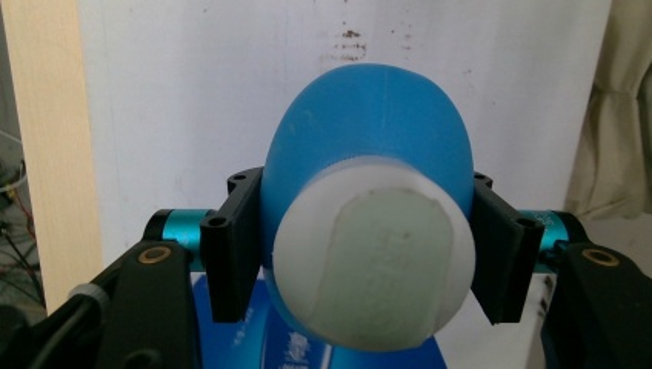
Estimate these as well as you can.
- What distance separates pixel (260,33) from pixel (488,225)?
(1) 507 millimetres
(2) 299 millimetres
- (2) 299 millimetres
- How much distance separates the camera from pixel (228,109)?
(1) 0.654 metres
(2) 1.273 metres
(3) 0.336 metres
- (3) 0.336 metres
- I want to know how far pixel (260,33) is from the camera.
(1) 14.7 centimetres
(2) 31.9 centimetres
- (2) 31.9 centimetres
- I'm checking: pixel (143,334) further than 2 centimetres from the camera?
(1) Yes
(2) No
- (1) Yes
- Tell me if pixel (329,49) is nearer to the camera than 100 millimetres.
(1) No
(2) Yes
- (1) No
